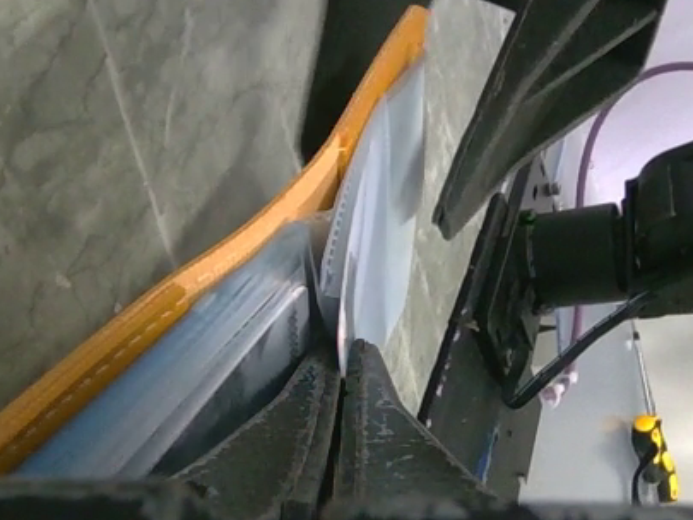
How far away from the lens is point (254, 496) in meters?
0.074

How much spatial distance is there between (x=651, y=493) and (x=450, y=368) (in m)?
0.533

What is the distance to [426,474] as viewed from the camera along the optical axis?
80mm

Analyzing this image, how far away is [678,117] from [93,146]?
24.71 inches

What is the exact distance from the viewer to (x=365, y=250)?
14.6 centimetres

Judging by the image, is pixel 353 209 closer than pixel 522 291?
Yes

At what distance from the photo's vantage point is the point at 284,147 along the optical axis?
264 millimetres

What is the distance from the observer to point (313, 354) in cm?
13.1

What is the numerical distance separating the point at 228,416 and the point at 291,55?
0.620ft

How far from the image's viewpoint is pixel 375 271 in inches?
6.05

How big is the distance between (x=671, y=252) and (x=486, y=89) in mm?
267

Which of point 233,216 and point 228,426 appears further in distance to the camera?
point 233,216

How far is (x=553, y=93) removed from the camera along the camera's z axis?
0.652ft

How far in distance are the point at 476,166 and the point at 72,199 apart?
0.098 meters

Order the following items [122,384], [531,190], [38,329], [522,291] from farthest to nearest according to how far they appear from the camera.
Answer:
[531,190] > [522,291] > [38,329] > [122,384]

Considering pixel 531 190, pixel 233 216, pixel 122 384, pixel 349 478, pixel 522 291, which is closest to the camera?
pixel 349 478

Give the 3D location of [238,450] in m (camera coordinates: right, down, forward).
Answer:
(-0.013, 0.023, 0.088)

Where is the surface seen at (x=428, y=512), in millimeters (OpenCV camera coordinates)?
(4, 11, 33)

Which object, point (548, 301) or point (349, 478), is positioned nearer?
point (349, 478)

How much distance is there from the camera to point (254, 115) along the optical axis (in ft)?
0.820

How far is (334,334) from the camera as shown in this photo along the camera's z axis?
13.3 cm

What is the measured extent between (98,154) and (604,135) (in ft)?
2.045

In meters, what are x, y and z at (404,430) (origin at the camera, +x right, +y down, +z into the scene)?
(0.008, 0.022, 0.095)
